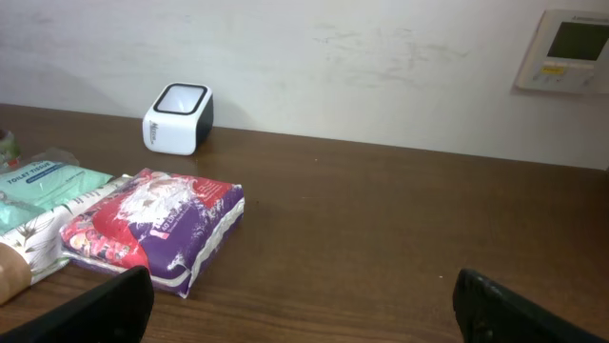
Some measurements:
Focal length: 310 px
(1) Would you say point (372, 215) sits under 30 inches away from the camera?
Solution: Yes.
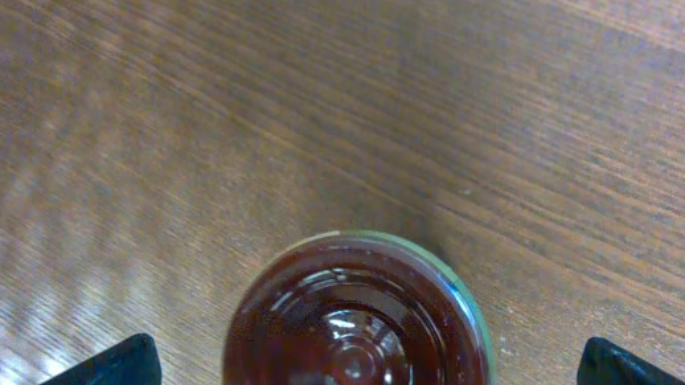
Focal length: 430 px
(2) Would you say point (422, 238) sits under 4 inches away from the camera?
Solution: No.
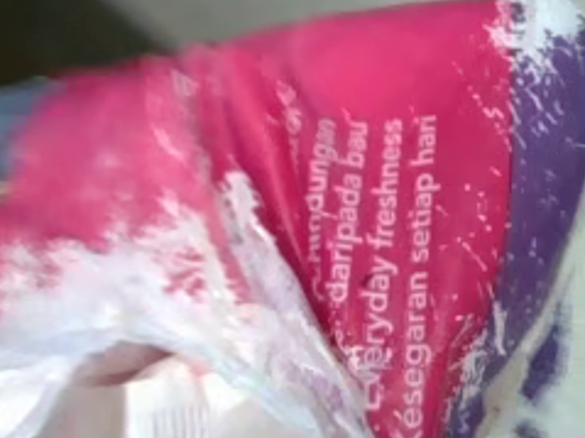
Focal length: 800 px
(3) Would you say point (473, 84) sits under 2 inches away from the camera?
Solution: No.
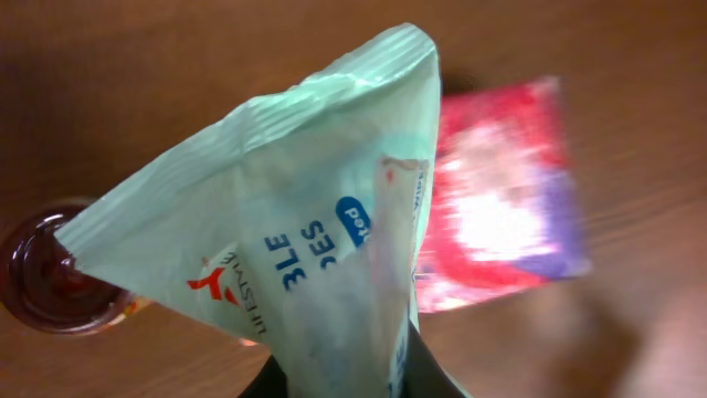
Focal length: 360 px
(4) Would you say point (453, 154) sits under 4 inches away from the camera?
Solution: No.
